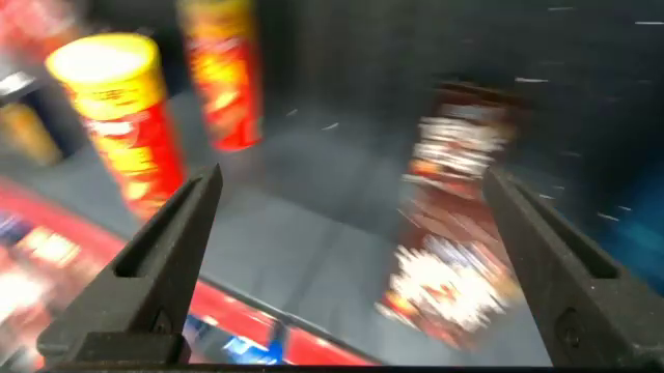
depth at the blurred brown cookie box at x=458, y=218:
23.4 centimetres
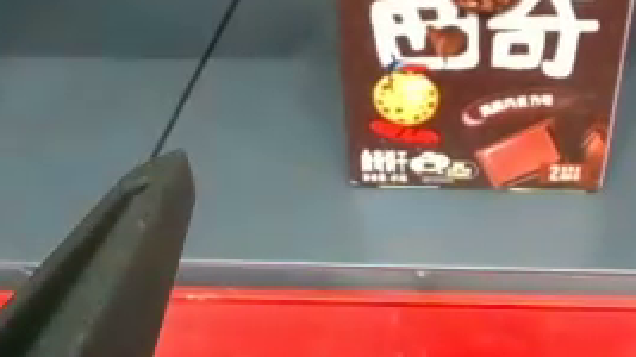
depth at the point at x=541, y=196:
28.3 centimetres
